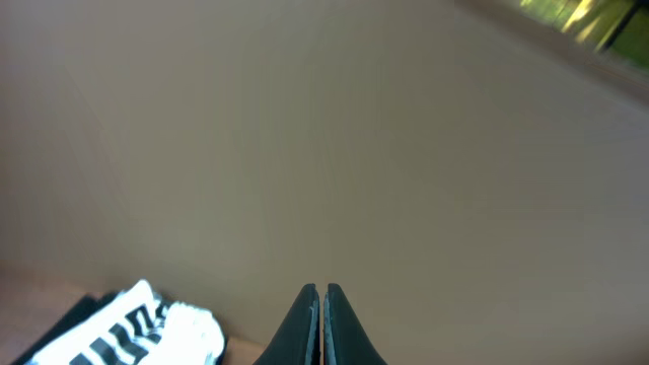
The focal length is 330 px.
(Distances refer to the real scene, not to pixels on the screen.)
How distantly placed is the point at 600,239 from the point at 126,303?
833 mm

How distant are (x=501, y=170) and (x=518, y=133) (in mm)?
64

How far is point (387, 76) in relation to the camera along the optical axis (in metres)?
0.473

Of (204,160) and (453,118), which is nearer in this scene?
(453,118)

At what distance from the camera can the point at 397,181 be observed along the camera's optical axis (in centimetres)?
54.4

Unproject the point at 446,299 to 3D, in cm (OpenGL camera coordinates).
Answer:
(24.2, -23.1, -65.2)

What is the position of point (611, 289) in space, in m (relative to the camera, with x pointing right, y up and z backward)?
(0.545, -0.201, -0.618)

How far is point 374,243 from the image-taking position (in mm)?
601

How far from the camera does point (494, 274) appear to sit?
61.7cm

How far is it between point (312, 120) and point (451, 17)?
23.6cm

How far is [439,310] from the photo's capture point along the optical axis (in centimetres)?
66.6

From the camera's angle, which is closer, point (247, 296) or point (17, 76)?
point (17, 76)

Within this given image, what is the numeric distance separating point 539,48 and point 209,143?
50.2 cm

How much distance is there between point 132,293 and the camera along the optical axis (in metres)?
0.584

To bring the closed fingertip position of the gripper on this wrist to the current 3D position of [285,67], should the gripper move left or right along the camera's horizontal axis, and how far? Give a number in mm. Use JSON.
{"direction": "left", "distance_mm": 56}

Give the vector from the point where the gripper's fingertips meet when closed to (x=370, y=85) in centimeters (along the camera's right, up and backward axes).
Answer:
(6.8, 17.7, -38.5)

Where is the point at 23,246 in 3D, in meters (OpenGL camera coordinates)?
(-0.601, -0.126, -0.650)

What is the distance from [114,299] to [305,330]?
663mm

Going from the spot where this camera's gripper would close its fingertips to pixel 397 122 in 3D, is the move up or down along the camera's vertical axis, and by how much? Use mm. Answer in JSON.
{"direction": "up", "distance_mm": 127}

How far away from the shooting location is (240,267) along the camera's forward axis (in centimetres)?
64.3

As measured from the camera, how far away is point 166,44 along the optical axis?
0.470 m

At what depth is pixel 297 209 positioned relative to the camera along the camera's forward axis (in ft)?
1.892

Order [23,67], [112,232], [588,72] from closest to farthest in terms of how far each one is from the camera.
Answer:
[588,72] → [23,67] → [112,232]

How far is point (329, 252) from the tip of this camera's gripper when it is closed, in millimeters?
528

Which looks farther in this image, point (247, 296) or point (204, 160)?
point (247, 296)

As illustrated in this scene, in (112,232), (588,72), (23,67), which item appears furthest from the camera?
(112,232)

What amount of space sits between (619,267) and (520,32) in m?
0.475
